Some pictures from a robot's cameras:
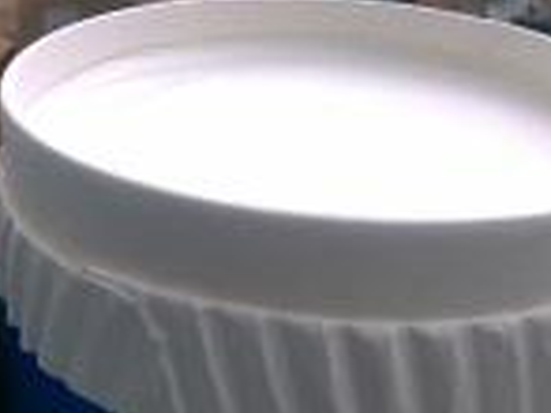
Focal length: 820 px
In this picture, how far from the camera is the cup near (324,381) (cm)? Somewhere near 5.9 cm.
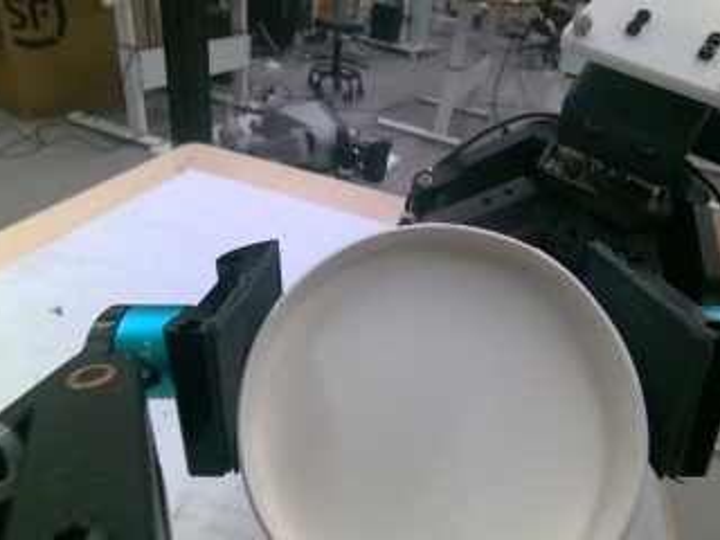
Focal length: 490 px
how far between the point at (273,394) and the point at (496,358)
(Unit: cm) About 3.6 cm, straight-line.
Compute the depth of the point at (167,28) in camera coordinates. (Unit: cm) I'd say 123.5 cm.
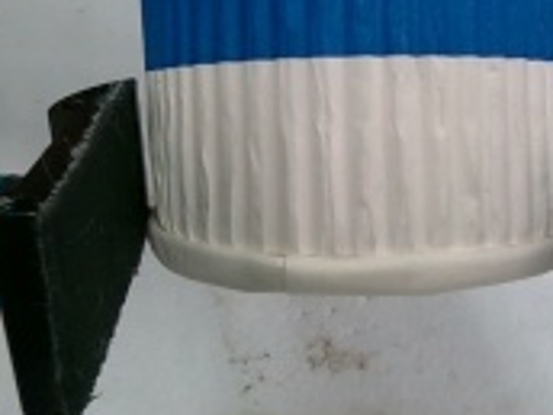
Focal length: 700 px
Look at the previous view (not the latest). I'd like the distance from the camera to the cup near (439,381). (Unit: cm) 7.7 cm, roughly.
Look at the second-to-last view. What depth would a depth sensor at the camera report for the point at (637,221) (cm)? The camera is 16.3 cm from the point at (637,221).
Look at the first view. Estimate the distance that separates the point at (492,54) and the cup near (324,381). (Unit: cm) Roughly 5.7 cm in a straight line.
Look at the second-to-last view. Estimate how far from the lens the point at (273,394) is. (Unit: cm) It's about 7.8 cm away.
